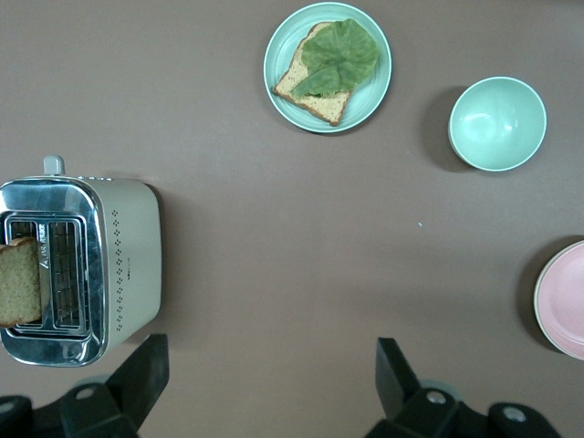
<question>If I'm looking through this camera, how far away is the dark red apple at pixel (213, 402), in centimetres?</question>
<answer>No dark red apple visible</answer>
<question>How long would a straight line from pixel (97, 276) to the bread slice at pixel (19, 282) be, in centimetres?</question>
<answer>Approximately 9.4 cm</answer>
